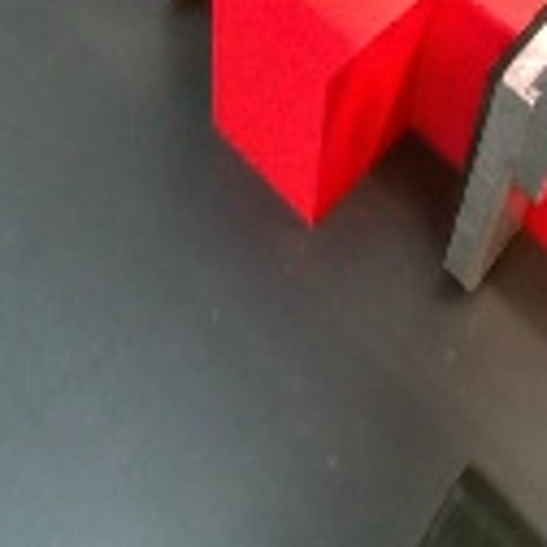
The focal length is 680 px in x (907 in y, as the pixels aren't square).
Measured from the camera, the farther of the spot at pixel column 319, row 397 and the spot at pixel column 214, row 154 is the spot at pixel column 214, row 154.
Measured from the camera, the farther of the spot at pixel column 301, row 240 and the spot at pixel column 2, row 440 is the spot at pixel column 301, row 240.
Relative to the camera, the spot at pixel column 505, row 358 sits at a depth of 12.8 cm.
